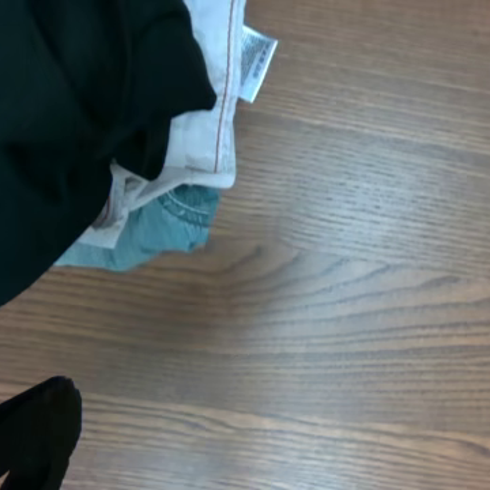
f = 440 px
To protect a centred gripper from the blue fabric at x=166, y=225, on which side should a bumper pad go, left or right?
Answer:
left
To hold on to the part of the blue fabric at x=166, y=225 with a single half-width crop, which side should I cut away, right or left?
Answer:
right
Would pulling the black garment at x=18, y=90 to the right bring it closer to the centre of the photo?
Answer:
yes
